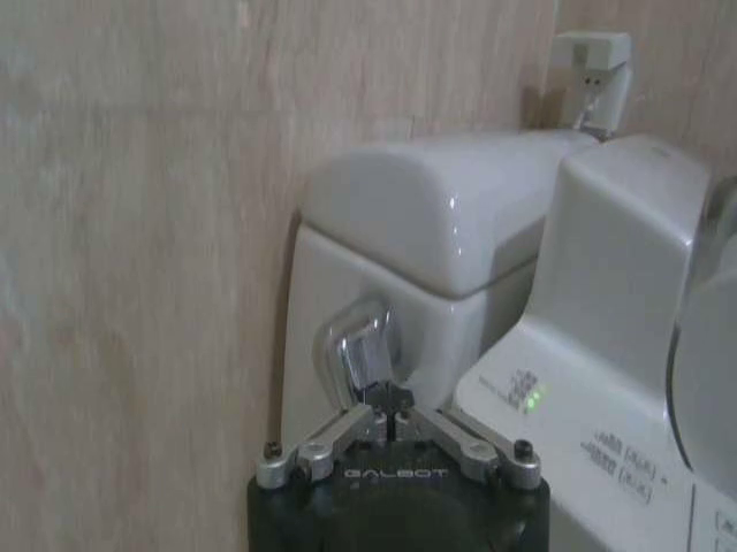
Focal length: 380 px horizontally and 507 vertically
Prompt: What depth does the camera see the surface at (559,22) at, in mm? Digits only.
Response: 756

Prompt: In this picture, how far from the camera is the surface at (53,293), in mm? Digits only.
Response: 212

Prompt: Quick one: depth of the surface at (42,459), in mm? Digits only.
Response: 221

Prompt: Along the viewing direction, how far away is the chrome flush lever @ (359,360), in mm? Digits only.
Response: 219

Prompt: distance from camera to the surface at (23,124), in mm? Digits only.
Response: 190

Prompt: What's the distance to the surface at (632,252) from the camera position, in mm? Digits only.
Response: 185

